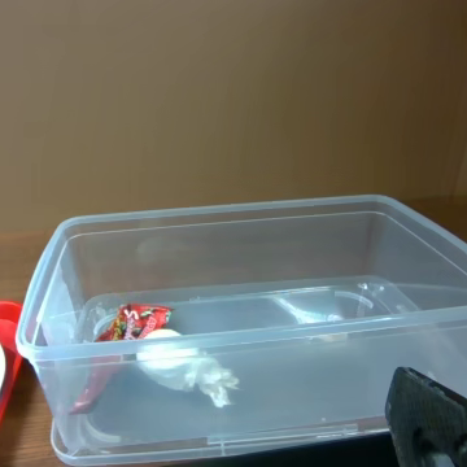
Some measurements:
The red wrapper at (x=142, y=318) sits 38.9 centimeters from the camera.
The left/right displacement of the red wrapper at (x=142, y=318) relative to the tool tip is 4.2 centimeters to the left.
